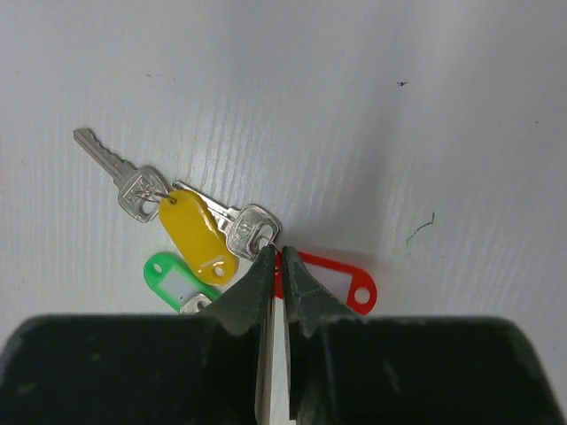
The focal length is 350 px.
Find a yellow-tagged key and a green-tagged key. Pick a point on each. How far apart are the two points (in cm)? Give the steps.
Yellow-tagged key: pixel (186, 217), depth ≈ 15.4 cm
Green-tagged key: pixel (168, 276), depth ≈ 16.5 cm
Gap across the image ≈ 3.1 cm
Depth gap = 16.5 − 15.4 = 1.1 cm
Total distance = √(gap across the image² + depth gap²) = √(3.1² + 1.1²) = 3.3 cm
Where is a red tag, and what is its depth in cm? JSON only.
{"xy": [343, 279], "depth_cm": 15.2}
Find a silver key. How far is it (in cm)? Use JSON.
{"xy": [130, 179], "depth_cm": 15.6}
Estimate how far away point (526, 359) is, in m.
0.032
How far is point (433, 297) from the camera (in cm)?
14.9
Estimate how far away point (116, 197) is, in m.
0.161
